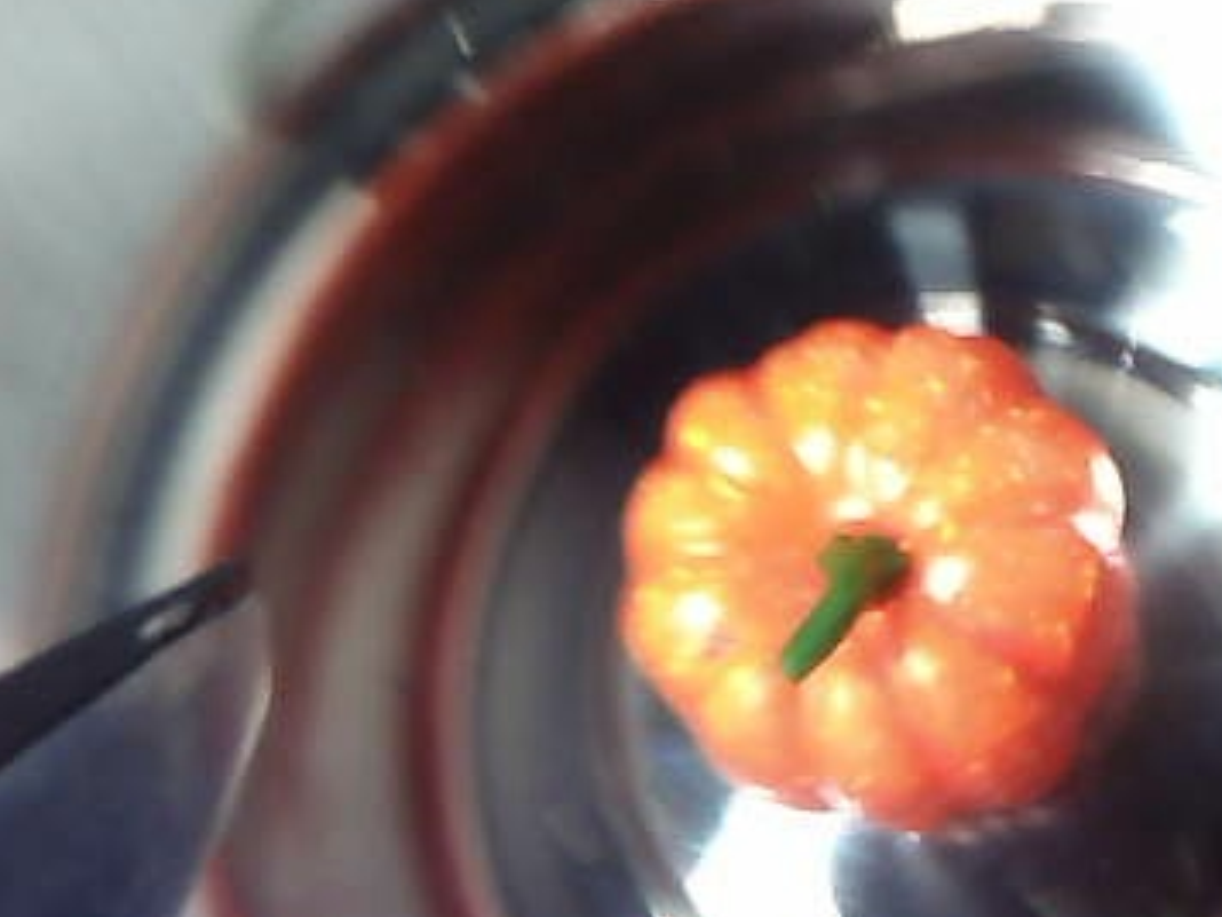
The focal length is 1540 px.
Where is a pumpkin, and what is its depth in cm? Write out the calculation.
Pixel: (877, 568)
Edge pixels: (626, 562), (1130, 588)
Apparent size = sqrt((1130 - 626)^2 + (588 - 562)^2) = 505 px
True size ≈ 7.5 cm
Distance = focal length * true size / apparent size = 1540 * 7.5 / 505 = 22.9 cm
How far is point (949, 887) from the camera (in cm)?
26.8
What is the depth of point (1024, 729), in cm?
21.4
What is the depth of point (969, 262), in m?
0.296
